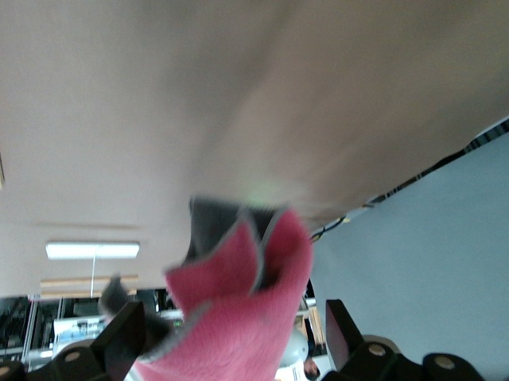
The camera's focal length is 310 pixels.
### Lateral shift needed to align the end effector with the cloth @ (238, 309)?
From here, 0.2 cm right.

